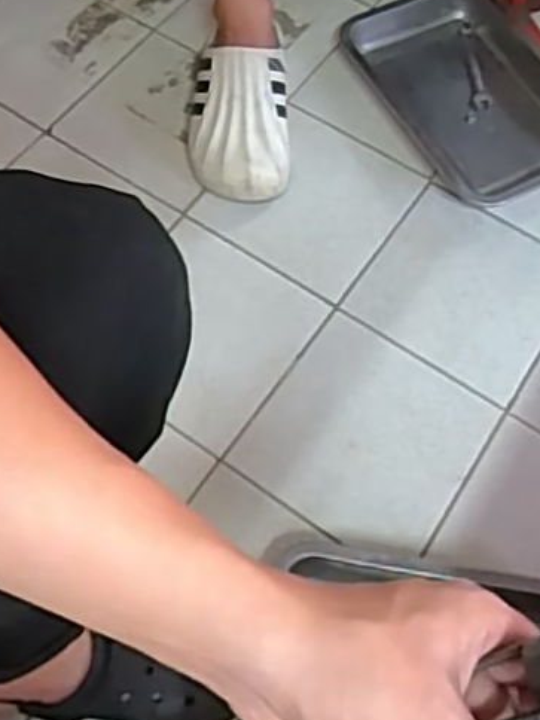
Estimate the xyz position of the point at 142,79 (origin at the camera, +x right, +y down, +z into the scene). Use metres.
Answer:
(-0.151, -0.331, 1.025)

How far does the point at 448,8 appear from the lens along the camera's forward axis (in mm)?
1033

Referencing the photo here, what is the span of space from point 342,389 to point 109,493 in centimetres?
58.1

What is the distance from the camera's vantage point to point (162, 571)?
0.958 ft

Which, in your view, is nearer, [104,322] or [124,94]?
[104,322]

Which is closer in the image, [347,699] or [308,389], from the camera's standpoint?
[347,699]

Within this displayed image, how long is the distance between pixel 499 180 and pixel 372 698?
0.754 m

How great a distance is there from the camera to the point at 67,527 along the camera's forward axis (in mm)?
289

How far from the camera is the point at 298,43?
3.482ft

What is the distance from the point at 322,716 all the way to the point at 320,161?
2.543 feet

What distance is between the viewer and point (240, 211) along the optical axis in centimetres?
95.6

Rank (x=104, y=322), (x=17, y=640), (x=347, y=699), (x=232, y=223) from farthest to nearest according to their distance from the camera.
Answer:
(x=232, y=223) > (x=17, y=640) > (x=104, y=322) > (x=347, y=699)

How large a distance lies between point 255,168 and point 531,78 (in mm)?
367

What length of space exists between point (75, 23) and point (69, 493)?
2.998ft

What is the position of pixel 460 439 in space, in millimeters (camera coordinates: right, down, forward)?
(180, 74, 838)

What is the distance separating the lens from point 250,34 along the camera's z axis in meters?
0.947

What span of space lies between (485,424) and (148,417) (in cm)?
53.6

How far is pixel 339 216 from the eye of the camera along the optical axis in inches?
37.27

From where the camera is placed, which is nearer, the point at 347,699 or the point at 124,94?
the point at 347,699

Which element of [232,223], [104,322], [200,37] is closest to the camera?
[104,322]

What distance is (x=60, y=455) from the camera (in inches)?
11.46

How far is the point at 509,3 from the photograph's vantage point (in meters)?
1.029

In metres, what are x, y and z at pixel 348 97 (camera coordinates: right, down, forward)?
(0.093, -0.309, 1.012)
